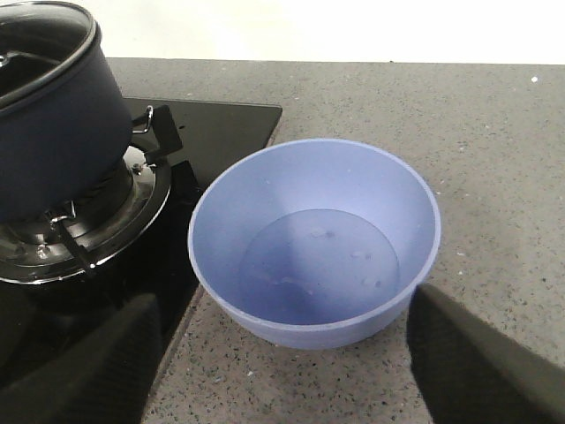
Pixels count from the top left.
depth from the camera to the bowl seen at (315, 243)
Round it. 32 cm from the camera.
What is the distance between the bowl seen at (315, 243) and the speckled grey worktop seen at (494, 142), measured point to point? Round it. My estimate is 20 cm.
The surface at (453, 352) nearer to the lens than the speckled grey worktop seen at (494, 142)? yep
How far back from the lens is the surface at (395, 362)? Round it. 26 cm from the camera.
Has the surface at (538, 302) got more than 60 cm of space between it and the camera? nope
